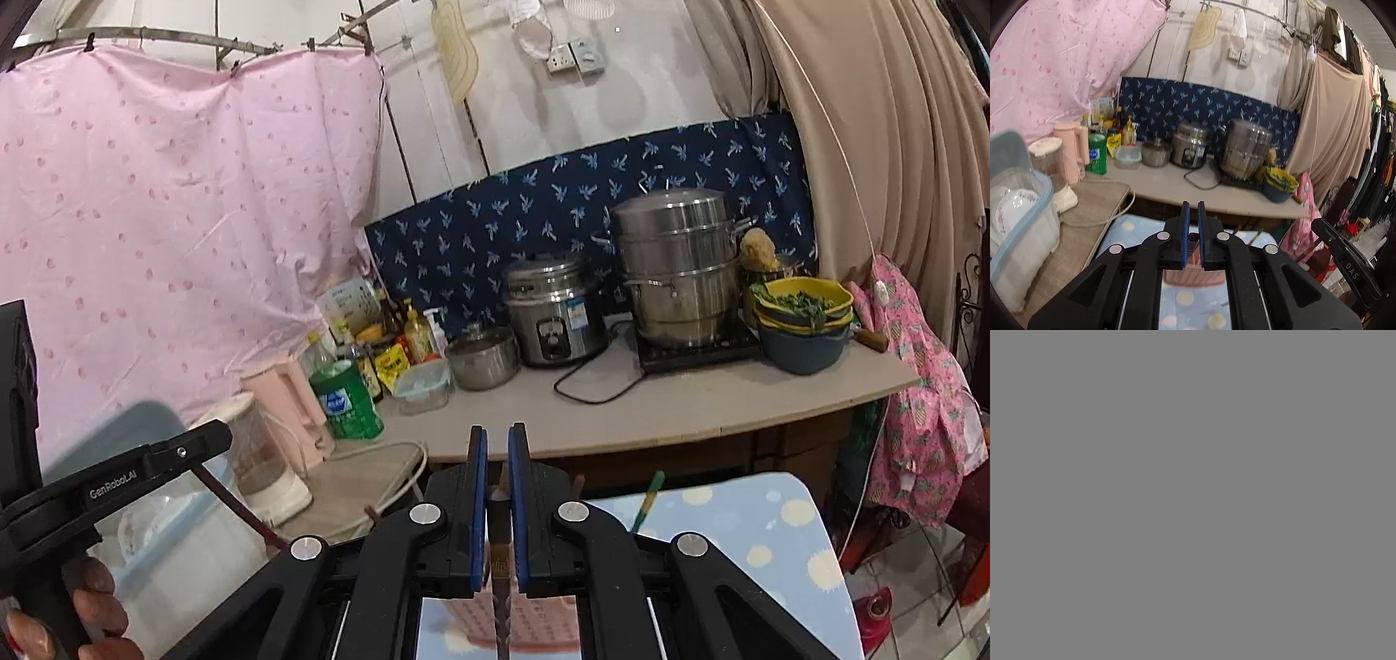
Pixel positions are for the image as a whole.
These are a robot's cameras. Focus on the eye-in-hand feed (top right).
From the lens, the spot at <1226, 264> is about 66 mm away.
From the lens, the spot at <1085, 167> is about 626 mm away.
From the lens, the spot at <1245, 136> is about 795 mm away.
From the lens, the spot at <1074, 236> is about 334 mm away.
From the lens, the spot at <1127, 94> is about 1034 mm away.
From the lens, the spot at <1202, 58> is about 1011 mm away.
